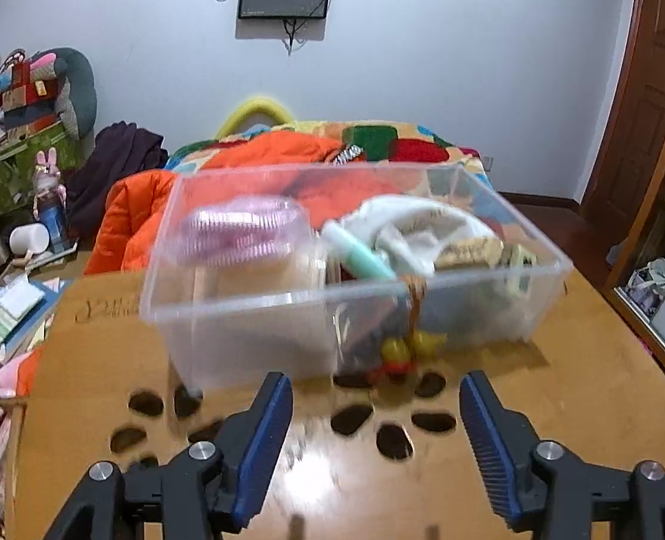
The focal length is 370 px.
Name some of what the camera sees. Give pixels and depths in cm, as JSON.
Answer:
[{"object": "mint green tube", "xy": [359, 253], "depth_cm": 23.3}, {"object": "orange quilt", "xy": [139, 212], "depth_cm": 44.6}, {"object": "crumpled white cloth", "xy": [412, 226], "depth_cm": 25.2}, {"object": "glossy wooden table", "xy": [377, 526], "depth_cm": 14.9}]

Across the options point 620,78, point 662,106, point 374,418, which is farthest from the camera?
point 620,78

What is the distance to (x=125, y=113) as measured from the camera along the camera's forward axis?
1509mm

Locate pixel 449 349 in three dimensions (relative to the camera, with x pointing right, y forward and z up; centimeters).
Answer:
(8.0, 24.0, -5.5)

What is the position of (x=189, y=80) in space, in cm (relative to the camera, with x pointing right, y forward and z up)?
(-71.3, 150.4, 91.2)

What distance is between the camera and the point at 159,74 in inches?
56.99

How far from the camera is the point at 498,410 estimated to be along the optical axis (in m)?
0.086

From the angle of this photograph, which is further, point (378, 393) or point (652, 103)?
point (652, 103)

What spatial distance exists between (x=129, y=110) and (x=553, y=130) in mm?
2473

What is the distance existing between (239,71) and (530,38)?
1588 millimetres

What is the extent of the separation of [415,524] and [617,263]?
5.438 ft

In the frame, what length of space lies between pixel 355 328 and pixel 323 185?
0.497 ft

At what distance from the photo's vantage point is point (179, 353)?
0.177m

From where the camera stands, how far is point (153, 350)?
0.748 ft

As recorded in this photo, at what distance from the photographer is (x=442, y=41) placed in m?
1.559

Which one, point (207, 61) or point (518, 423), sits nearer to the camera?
point (518, 423)

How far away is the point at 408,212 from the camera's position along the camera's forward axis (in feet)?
0.817

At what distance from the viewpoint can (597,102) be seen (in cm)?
179.6
